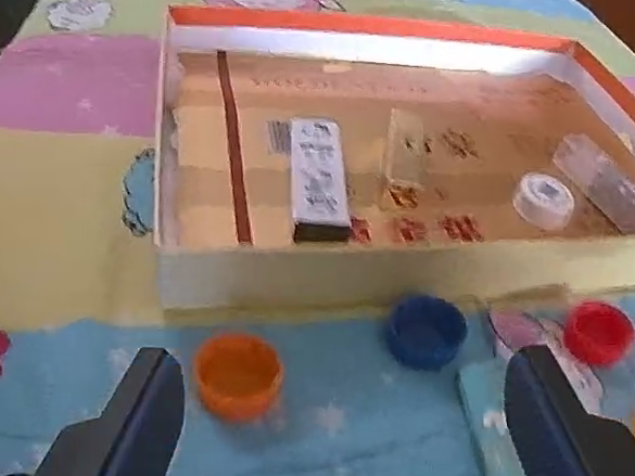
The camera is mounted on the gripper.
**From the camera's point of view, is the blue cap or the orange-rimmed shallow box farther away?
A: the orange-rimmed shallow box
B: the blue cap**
A

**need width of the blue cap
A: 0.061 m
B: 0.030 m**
B

